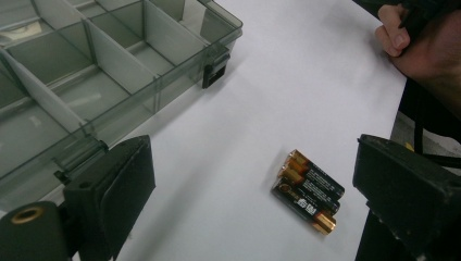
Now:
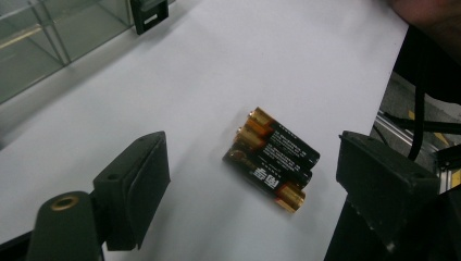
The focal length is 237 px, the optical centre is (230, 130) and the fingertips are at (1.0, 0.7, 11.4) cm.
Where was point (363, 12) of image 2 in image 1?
[370, 67]
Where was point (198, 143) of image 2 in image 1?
[251, 176]
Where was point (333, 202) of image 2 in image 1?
[355, 228]
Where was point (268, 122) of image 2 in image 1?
[304, 162]
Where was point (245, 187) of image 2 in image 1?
[289, 213]
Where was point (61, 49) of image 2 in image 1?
[157, 105]
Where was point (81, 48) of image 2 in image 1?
[166, 101]
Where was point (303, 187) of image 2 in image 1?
[334, 214]
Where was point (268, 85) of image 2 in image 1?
[300, 130]
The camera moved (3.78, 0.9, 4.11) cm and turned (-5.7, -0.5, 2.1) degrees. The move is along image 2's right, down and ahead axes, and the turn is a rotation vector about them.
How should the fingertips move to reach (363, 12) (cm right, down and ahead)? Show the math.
Same point in image 1: (370, 67)
Lens distortion: small
Without the rotation = (370, 67) rotated by (5.7, 0.5, -2.1) degrees = (375, 35)
Parallax in y = 35 - 12 = 23 px
Pixels from centre = 35 - 130 = -95 px
Depth = (focal length * move down - pixels from centre * move ahead) / parallax = (237 * 0.9 - (-95) * 4.11) / 23 = (213.3 - (-390.45)) / 23 = 603.75 / 23 = 26.2 cm
Right of the camera ≈ 14.9 cm
Down from the camera ≈ -13.2 cm
From the fingertips = (right, down, depth) - fingertips = (14.9, -13.2, 26.2) - (1.0, 0.7, 11.4) = (13.9, -13.9, 14.8) cm
Between the fingers? no
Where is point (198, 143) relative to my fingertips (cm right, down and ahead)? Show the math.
Same point in image 1: (251, 176)
Lens distortion: small
Without the rotation = (251, 176) rotated by (5.7, 0.5, -2.1) degrees = (254, 151)
Parallax in x = 254 - 198 = 56 px
Pixels from centre = 254 - 230 = 24 px
Depth = (focal length * move right - pixels from centre * move ahead) / parallax = (237 * 3.78 - 24 * 4.11) / 56 = (895.86 - 98.64) / 56 = 797.22 / 56 = 14.2 cm
Right of the camera = (x - centre x) * depth / focal length = (198 - 230) * 14.2 / 237 = -1.9 cm
Down from the camera = (y - centre y) * depth / focal length = (143 - 130) * 14.2 / 237 = 0.8 cm
From the fingertips = (right, down, depth) - fingertips = (-1.9, 0.8, 14.2) - (1.0, 0.7, 11.4) = (-2.9, 0.1, 2.8) cm
Between the fingers? no
